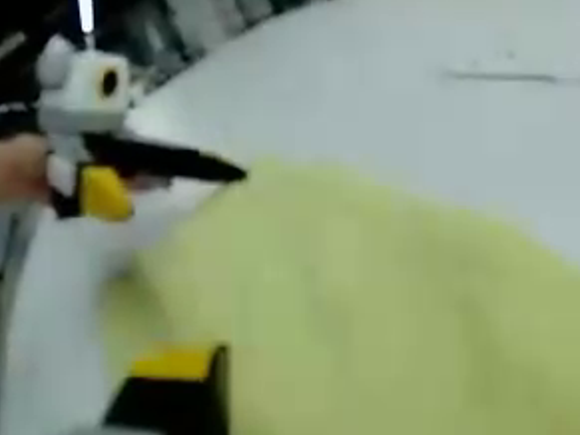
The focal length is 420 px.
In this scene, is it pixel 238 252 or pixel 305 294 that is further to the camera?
pixel 238 252

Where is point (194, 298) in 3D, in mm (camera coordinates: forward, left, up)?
(272, 66, -53)

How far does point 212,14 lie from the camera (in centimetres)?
558.1

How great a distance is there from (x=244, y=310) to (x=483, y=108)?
0.219 m

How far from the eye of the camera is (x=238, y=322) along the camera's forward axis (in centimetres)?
22.9

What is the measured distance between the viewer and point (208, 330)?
238mm

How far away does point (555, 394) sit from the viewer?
108mm

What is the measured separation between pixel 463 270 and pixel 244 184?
239mm

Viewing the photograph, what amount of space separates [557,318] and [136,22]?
6.249m

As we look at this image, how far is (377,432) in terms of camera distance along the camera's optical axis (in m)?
0.136

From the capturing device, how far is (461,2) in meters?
0.561

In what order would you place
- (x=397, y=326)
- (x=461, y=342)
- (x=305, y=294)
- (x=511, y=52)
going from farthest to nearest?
(x=511, y=52), (x=305, y=294), (x=397, y=326), (x=461, y=342)

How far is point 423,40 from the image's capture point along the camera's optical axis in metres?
0.476

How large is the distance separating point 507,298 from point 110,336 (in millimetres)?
277

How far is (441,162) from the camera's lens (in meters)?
0.251

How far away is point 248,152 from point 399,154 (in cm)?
20.5

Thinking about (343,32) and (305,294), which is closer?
(305,294)

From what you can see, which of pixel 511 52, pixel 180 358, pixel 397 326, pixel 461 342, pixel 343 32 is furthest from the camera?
pixel 343 32

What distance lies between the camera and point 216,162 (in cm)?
37.9

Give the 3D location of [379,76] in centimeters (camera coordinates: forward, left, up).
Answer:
(43.8, -9.6, 15.6)

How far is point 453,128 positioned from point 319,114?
184 mm

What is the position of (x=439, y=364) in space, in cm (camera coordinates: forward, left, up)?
(14.5, -5.2, -5.7)

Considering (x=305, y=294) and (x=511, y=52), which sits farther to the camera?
(x=511, y=52)
